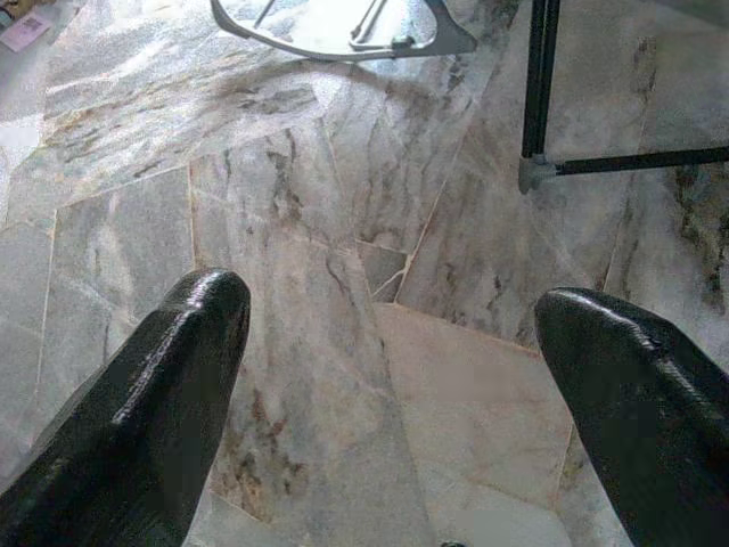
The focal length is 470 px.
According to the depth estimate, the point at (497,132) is 90.2 centimeters from the camera.
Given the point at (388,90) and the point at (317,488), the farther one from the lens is the point at (388,90).
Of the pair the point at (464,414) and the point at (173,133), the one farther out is the point at (173,133).
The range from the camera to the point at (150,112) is 109.5 centimeters.
